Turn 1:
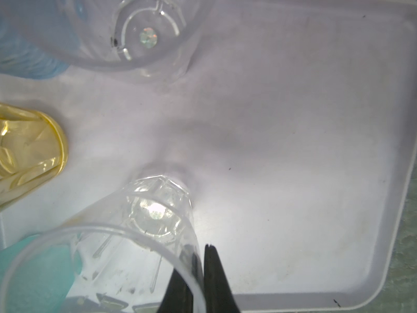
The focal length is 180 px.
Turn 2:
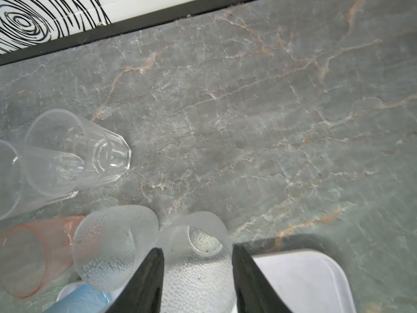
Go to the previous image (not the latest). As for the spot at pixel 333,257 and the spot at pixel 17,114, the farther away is the spot at pixel 333,257.
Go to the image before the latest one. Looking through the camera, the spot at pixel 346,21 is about 6.1 inches away.
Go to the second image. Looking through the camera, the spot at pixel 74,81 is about 10.8 inches away.
